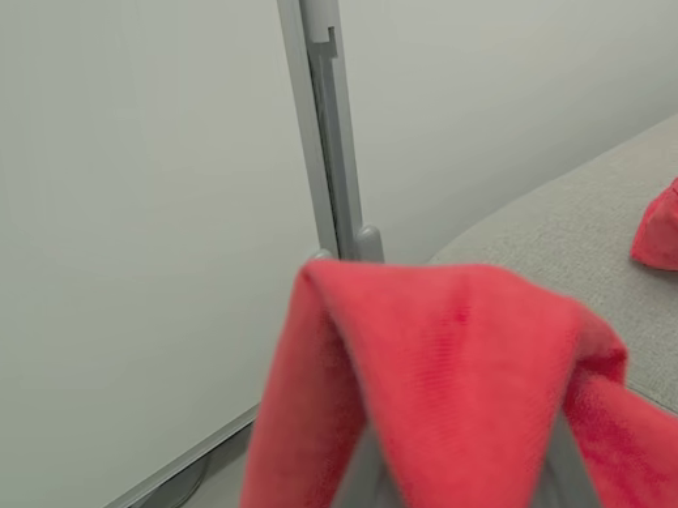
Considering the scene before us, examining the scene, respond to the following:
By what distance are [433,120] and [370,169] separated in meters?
0.123

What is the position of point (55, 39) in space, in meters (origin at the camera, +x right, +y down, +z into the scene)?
(-0.225, -0.174, 0.572)

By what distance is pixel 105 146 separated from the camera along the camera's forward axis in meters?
0.625

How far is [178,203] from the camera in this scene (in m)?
0.686

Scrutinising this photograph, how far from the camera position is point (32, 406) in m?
0.659

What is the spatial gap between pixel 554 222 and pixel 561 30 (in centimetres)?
54.8

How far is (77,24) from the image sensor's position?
0.579 metres

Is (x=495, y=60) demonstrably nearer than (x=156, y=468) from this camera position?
No

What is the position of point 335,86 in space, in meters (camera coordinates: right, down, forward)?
(-0.002, -0.194, 0.756)

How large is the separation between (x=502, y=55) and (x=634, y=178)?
37.7 cm

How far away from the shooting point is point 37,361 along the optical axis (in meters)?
0.648

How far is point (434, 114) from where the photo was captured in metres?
0.872

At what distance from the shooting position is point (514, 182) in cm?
104.0

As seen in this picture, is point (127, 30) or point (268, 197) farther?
point (268, 197)

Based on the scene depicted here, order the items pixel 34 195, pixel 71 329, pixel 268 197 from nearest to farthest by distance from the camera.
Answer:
pixel 34 195
pixel 71 329
pixel 268 197

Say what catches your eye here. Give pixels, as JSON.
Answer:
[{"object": "cloth", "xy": [455, 378]}]

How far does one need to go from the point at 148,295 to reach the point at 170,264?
0.124 feet

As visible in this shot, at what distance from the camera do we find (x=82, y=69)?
59.3 cm
